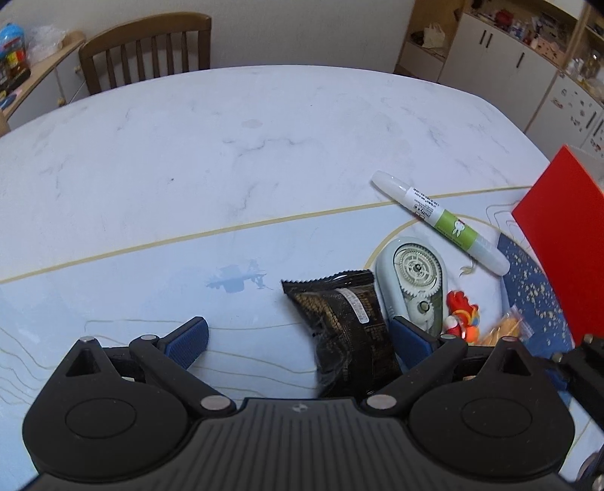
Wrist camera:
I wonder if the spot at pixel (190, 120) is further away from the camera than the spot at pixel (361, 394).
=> yes
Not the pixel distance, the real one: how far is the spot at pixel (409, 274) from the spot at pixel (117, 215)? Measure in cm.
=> 22
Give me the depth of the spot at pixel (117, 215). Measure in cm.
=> 19
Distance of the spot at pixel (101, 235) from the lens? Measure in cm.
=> 18
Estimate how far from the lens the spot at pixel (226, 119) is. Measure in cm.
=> 27
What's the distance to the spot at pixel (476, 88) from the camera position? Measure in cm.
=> 166
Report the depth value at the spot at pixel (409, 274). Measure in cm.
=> 17
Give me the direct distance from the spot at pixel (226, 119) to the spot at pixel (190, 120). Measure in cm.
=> 4
